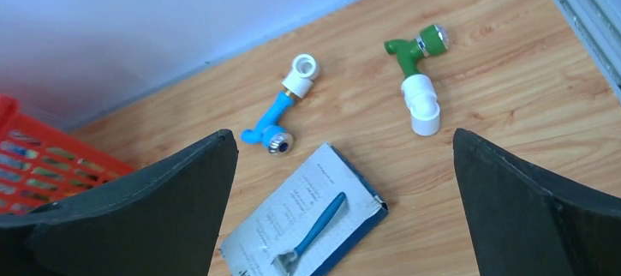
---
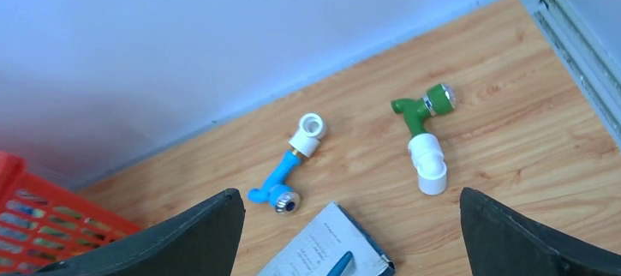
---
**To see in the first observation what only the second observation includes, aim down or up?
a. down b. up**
b.

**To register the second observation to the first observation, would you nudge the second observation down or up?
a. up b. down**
a.

